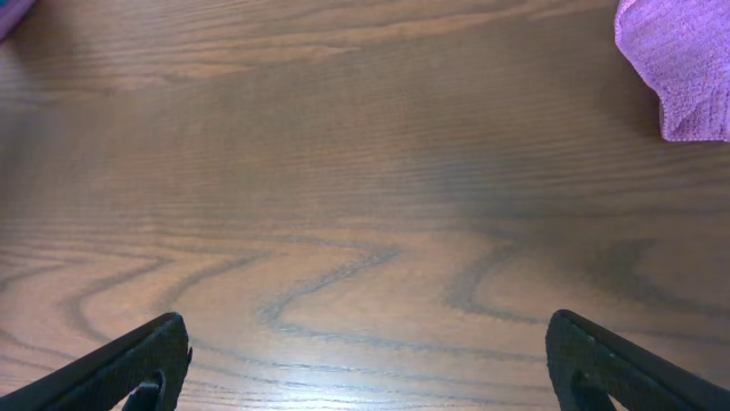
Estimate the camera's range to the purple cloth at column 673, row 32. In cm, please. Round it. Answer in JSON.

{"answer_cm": 24}

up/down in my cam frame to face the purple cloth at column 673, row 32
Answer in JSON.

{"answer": "up"}

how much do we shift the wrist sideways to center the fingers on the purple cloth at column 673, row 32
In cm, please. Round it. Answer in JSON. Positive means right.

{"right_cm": 21}

